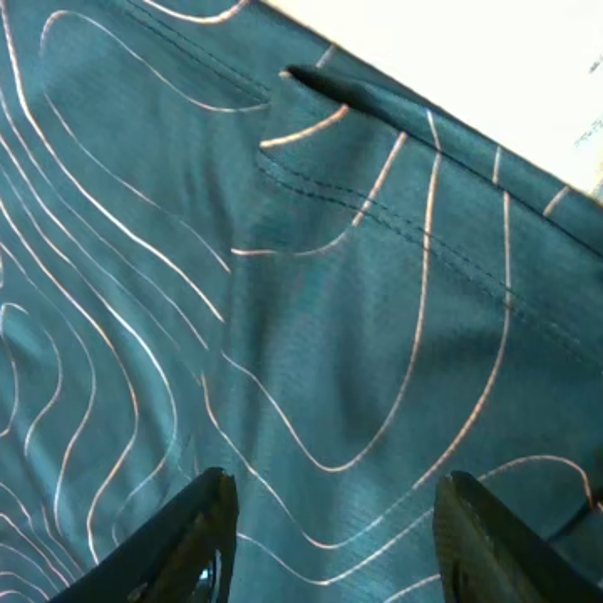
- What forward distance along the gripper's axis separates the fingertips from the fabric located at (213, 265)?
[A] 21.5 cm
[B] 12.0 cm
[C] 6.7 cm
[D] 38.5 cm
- C
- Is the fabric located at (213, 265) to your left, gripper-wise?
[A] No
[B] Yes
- B
